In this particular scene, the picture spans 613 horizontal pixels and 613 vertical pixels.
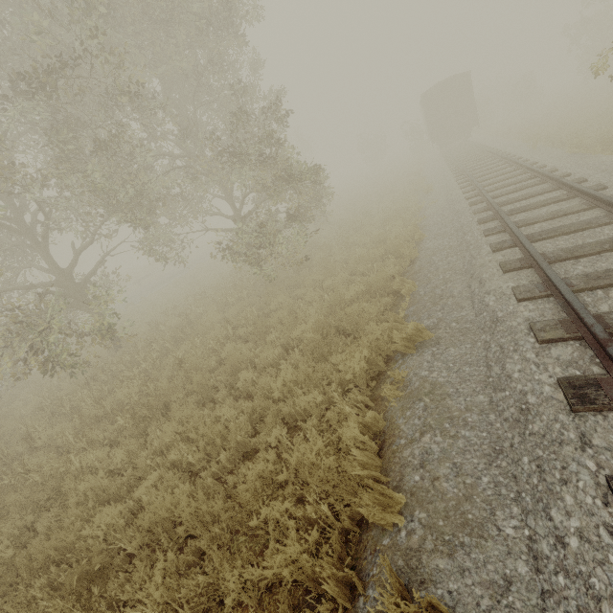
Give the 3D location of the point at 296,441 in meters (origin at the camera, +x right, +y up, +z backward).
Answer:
(-0.15, -1.99, -4.53)

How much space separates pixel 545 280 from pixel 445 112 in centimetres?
2521

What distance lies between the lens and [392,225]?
1315cm

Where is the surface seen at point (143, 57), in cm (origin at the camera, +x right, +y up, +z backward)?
(-492, 749, -924)

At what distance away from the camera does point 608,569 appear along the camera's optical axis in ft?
6.07

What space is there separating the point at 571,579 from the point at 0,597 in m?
6.68

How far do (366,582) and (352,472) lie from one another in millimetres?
885

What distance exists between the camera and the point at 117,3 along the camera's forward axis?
839cm

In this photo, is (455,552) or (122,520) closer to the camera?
(455,552)

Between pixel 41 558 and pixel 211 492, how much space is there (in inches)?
85.3

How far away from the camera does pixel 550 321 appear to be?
148 inches

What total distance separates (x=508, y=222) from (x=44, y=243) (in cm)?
1386

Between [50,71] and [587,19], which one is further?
[587,19]

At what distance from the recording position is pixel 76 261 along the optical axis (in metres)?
11.2

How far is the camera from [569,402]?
2.78m

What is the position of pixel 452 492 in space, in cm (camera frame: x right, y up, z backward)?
(128, -164, -270)

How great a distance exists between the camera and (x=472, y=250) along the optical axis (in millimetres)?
6695

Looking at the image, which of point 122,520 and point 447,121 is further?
point 447,121

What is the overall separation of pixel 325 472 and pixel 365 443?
65 cm

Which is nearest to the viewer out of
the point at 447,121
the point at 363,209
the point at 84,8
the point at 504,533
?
the point at 504,533

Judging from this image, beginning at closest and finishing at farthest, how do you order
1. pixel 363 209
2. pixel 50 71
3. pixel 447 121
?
pixel 50 71 → pixel 363 209 → pixel 447 121

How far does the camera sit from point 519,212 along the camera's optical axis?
24.2ft
